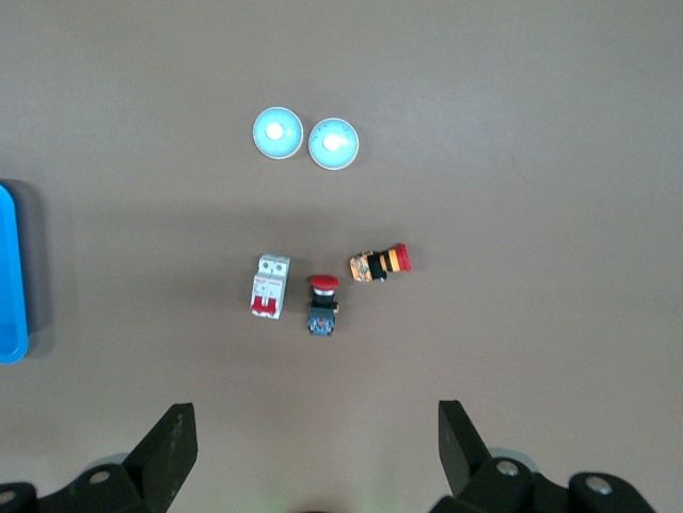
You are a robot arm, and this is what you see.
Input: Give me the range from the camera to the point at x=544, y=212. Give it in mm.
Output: 546 millimeters
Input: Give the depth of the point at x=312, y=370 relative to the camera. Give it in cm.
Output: 61.0 centimeters
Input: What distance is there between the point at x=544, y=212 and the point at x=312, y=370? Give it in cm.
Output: 39.2 centimeters
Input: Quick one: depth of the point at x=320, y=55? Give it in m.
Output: 0.512 meters
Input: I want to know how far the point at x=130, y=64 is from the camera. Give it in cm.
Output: 52.0 centimeters
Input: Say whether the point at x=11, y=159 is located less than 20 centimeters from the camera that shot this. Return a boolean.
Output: false
